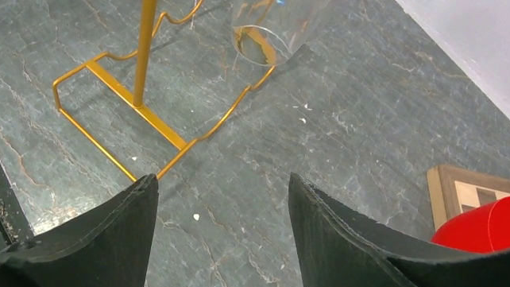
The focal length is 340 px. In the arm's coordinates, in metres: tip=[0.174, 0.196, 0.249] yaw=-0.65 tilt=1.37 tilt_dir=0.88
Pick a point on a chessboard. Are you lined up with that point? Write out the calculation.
Chessboard: pixel (461, 189)
Spot straight below the gripper: (172, 262)
Error right in the picture ≈ 0.379 m
Error up in the picture ≈ 0.102 m
Picture right, in the arm's axes = (cos(yaw), sin(yaw)) = (cos(-0.65), sin(-0.65)) = (0.796, -0.605)
Picture up, in the arm's axes = (-sin(yaw), cos(yaw)) = (0.605, 0.796)
Move = error right × picture right + error up × picture up = 0.379 × (0.796, -0.605) + 0.102 × (0.605, 0.796) = (0.363, -0.148) m
Goal = tip + move = (0.174, 0.196) + (0.363, -0.148) = (0.537, 0.048) m
Length of the move = √(0.363² + (-0.148)²) = 0.392 m
Lined up (within 0.02 m)? 0.392 ≥ 0.02, so no
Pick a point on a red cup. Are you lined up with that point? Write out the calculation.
Red cup: pixel (508, 223)
Spot straight below the gripper: (172, 262)
Error right in the picture ≈ 0.286 m
Error up in the picture ≈ 0.023 m
Picture right, in the arm's axes = (cos(yaw), sin(yaw)) = (cos(-0.65), sin(-0.65)) = (0.796, -0.605)
Picture up, in the arm's axes = (-sin(yaw), cos(yaw)) = (0.605, 0.796)
Move = error right × picture right + error up × picture up = 0.286 × (0.796, -0.605) + 0.023 × (0.605, 0.796) = (0.242, -0.155) m
Goal = tip + move = (0.174, 0.196) + (0.242, -0.155) = (0.416, 0.041) m
Length of the move = √(0.242² + (-0.155)²) = 0.287 m
Lined up (within 0.02 m)? 0.287 ≥ 0.02, so no
